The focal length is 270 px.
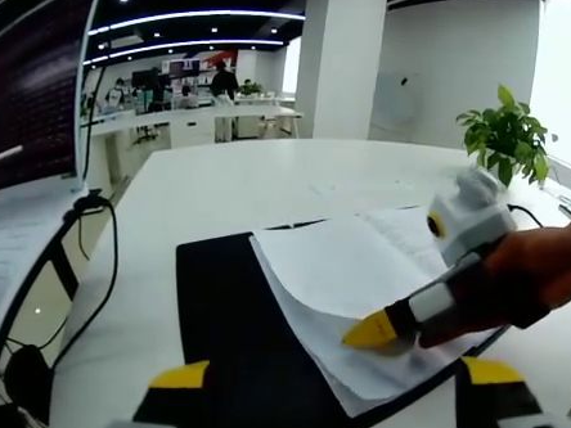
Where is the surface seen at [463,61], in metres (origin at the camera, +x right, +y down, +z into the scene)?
(1.825, -1.777, 2.149)

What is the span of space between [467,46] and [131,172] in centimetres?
439.2

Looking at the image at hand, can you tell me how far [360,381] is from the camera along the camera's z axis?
191mm

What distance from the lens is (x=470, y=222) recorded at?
181mm

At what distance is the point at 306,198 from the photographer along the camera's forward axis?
0.549 meters

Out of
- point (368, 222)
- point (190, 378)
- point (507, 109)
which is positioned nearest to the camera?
point (190, 378)

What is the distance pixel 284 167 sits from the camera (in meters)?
0.739

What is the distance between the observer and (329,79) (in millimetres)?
2667

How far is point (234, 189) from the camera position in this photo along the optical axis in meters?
0.589

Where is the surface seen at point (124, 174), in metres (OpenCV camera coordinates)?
(-2.064, -0.542, 2.969)

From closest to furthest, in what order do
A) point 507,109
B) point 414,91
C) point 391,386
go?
1. point 391,386
2. point 507,109
3. point 414,91

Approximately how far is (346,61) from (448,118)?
130.4 centimetres

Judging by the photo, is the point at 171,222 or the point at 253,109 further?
the point at 253,109

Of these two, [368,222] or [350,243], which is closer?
[350,243]

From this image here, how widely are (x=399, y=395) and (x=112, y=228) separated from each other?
514 mm

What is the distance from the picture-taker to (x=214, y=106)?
3457 mm

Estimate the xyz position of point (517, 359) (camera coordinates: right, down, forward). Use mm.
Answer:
(244, 154, 177)

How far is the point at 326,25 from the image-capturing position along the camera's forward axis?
234.6 centimetres

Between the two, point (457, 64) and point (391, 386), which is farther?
point (457, 64)

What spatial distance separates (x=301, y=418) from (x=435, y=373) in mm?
128

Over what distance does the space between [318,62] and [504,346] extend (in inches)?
118.10

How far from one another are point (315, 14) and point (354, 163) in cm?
272.5

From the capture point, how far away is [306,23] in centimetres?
270.7
